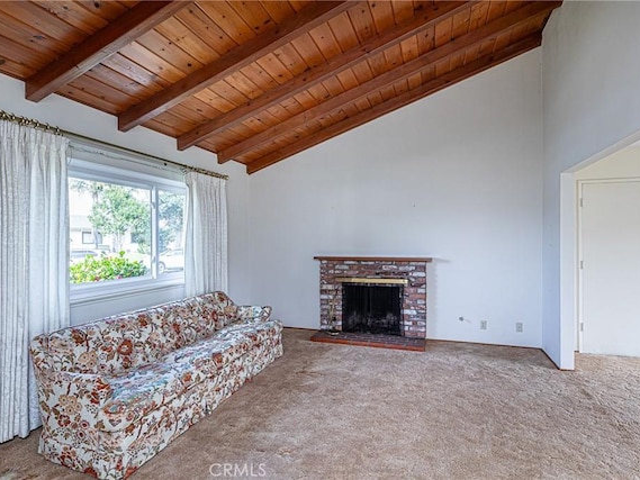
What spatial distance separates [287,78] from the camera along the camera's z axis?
339 centimetres

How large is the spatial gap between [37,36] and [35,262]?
146cm

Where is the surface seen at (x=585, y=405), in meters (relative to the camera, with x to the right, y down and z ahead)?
(2.09, 1.31, 2.81)

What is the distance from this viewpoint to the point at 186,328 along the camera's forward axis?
10.8ft

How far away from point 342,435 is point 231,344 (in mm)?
1191

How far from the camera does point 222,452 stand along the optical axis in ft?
7.17

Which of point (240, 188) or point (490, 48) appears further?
point (240, 188)

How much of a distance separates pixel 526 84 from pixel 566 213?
1796mm

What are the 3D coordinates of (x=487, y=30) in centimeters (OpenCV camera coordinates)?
(166, -208, 351)

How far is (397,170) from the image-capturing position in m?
4.77

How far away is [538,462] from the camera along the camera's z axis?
2110 millimetres

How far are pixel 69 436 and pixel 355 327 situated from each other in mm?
3522

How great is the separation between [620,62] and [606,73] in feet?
0.72

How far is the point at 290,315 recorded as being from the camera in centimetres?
526

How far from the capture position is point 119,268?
3.38m

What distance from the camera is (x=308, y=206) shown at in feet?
17.0

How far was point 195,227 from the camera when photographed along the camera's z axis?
159 inches

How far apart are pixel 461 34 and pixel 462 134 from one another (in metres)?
1.26

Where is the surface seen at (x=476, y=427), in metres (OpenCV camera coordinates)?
(1.10, 1.32, 2.49)

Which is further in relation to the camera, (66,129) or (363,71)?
(363,71)

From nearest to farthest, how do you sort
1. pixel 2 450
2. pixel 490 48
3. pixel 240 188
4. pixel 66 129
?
pixel 2 450 → pixel 66 129 → pixel 490 48 → pixel 240 188

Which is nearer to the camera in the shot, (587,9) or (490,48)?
(587,9)

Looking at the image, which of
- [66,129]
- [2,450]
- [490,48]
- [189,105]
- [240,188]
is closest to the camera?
[2,450]
